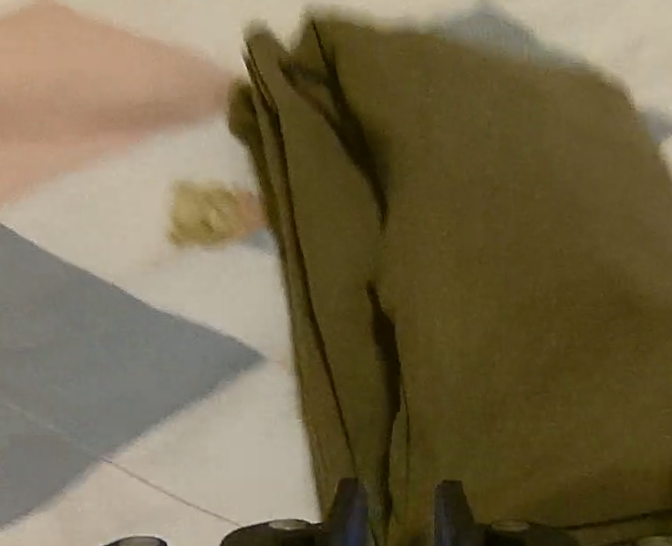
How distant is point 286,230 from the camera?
0.833 ft

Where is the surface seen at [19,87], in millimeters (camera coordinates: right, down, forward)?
(-151, -90, 292)

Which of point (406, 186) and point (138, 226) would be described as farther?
point (138, 226)

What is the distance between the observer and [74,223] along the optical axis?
26.8cm

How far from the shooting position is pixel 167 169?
0.284 m

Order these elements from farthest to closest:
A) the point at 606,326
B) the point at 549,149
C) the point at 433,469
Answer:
1. the point at 549,149
2. the point at 606,326
3. the point at 433,469

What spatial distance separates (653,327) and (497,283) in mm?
65

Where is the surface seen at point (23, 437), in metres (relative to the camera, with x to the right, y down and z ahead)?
(-0.115, 0.057, 0.224)

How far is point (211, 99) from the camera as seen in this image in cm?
30.1

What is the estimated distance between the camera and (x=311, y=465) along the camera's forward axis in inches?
9.08

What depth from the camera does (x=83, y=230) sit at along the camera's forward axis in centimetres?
26.7

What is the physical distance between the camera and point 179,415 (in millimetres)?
236

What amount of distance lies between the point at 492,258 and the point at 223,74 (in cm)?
15.9

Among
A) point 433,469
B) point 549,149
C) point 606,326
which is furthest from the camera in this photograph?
point 549,149

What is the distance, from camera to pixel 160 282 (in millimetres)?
260

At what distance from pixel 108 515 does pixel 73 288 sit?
8.9cm

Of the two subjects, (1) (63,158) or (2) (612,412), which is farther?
(1) (63,158)

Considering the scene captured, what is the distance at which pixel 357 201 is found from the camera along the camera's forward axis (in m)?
0.255

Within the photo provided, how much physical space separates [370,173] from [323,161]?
0.019m

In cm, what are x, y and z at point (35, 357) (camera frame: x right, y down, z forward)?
(-11.4, 3.0, 23.9)

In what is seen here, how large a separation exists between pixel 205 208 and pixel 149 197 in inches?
0.99

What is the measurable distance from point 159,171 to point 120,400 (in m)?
0.100
